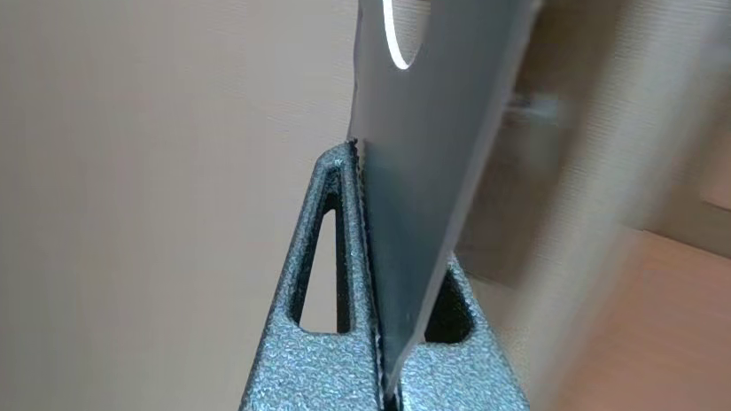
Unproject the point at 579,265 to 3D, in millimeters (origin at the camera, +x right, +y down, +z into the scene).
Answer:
(98, 28, 278)

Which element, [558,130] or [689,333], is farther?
[689,333]

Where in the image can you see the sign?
[435,95]

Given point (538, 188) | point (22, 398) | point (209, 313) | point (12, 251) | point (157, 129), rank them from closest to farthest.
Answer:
1. point (538, 188)
2. point (157, 129)
3. point (209, 313)
4. point (12, 251)
5. point (22, 398)

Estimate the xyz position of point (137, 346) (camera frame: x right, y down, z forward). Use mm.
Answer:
(-200, 124, 485)

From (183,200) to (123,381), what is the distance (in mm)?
268

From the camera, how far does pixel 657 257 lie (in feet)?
2.628

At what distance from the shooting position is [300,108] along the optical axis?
29.0 cm

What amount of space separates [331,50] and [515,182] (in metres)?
0.102

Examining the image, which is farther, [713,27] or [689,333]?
[689,333]

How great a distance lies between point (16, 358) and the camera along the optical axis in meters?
0.610

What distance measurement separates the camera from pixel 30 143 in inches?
15.48

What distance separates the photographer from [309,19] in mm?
262

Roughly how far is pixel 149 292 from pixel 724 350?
2.131 feet

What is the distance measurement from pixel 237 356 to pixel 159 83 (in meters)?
0.220

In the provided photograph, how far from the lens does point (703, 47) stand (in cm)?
21.1

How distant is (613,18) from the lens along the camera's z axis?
0.668 ft

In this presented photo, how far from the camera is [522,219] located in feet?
0.839
